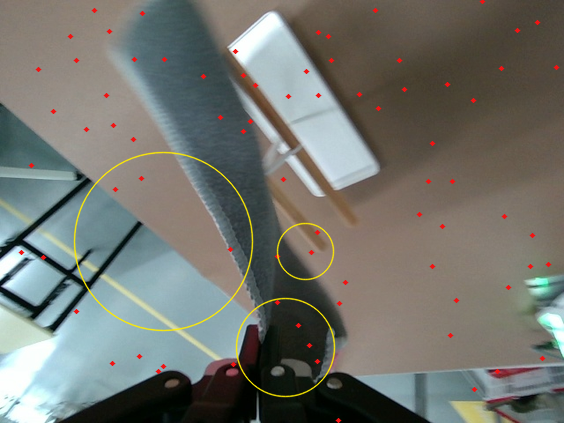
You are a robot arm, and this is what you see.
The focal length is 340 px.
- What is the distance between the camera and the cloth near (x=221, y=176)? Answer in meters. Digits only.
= 0.140
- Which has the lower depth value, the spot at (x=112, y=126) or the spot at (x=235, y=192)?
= spot at (x=235, y=192)
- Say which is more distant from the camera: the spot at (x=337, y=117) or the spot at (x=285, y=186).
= spot at (x=285, y=186)
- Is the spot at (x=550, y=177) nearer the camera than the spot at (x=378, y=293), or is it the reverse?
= spot at (x=550, y=177)
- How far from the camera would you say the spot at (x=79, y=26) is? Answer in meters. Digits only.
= 0.442
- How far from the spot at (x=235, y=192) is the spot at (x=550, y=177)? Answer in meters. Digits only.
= 0.444
